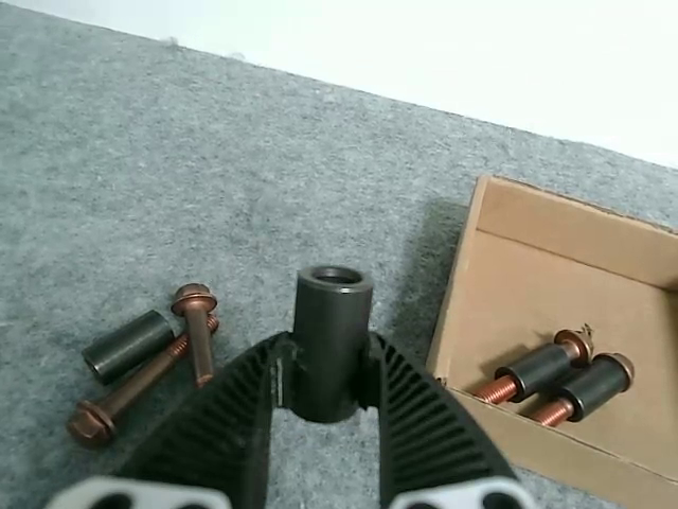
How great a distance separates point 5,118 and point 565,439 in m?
0.38

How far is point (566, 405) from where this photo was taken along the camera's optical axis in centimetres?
21.5

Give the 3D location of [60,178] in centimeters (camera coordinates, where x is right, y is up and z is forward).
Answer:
(-17.6, 4.6, 29.0)

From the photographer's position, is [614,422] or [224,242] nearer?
[614,422]

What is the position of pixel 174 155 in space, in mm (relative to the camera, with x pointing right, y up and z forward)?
(-120, 67, 324)

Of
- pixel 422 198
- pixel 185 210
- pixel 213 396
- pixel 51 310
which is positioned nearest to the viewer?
pixel 213 396

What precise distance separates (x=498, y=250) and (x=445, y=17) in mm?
206

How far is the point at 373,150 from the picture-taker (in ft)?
1.21

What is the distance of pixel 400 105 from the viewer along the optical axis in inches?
16.80

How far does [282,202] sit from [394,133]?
0.438ft

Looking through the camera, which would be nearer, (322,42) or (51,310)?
(51,310)

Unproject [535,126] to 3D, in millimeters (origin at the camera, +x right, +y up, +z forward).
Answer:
(165, 115, 430)

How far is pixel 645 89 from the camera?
393 millimetres

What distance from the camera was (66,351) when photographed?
211 mm

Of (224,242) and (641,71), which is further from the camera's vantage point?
(641,71)

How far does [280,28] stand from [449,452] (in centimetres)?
41.1

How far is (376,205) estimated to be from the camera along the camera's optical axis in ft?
1.05

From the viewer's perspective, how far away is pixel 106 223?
0.27 meters

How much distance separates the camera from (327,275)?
131 millimetres

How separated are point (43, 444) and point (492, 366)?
0.20 m

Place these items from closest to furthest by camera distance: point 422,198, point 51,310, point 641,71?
point 51,310
point 422,198
point 641,71

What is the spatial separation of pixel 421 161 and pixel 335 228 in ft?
0.36

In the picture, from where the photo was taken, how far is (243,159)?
0.33 metres
